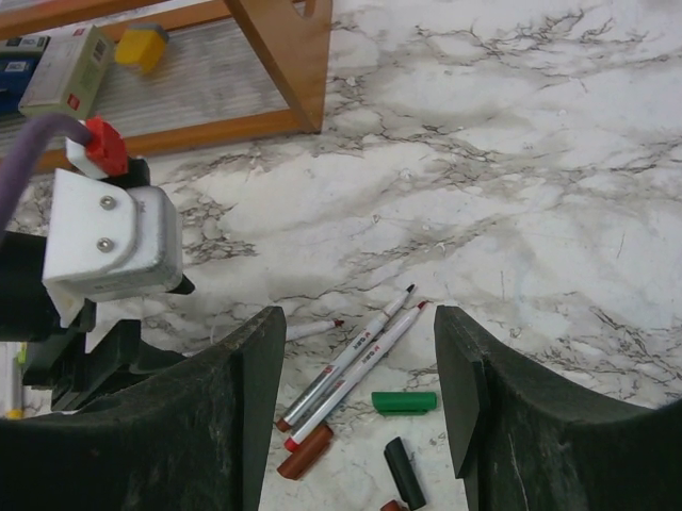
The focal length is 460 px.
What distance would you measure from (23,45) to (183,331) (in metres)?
0.401

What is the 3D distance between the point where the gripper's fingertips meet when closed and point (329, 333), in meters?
0.195

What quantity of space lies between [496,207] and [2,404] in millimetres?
437

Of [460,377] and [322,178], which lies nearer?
[460,377]

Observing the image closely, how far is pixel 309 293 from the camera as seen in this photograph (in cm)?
35.8

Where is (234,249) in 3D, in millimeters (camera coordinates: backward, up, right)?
(-398, 5, -88)

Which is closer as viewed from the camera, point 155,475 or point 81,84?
point 155,475

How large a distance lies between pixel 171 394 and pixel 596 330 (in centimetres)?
27.8

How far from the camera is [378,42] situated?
0.443 m

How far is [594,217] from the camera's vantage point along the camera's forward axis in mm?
309

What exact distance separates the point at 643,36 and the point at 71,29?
1.881 ft

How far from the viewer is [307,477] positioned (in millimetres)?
304

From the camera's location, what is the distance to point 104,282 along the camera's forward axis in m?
0.198

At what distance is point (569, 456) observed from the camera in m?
0.048

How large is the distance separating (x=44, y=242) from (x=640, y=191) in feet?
1.212

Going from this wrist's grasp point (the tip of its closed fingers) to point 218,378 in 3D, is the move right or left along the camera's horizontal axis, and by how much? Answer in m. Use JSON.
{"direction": "left", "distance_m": 0.030}

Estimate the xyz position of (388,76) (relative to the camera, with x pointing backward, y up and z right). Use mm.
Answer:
(-421, 165, 44)

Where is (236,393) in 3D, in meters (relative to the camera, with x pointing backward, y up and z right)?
(-0.100, -0.029, -0.022)

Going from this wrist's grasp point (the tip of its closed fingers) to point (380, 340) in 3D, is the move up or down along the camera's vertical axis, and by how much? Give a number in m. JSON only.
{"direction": "down", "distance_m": 0.039}

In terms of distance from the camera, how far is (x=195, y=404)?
0.080 meters

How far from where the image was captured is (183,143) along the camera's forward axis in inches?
17.29

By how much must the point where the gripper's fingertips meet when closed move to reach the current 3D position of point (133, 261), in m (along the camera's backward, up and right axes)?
(-0.041, 0.017, -0.088)

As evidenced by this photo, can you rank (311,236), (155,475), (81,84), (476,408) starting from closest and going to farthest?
(155,475) < (476,408) < (311,236) < (81,84)

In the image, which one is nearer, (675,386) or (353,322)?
(675,386)

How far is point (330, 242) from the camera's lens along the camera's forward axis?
1.215ft

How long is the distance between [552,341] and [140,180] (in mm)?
252

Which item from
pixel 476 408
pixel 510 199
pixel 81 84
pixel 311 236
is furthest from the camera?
pixel 81 84
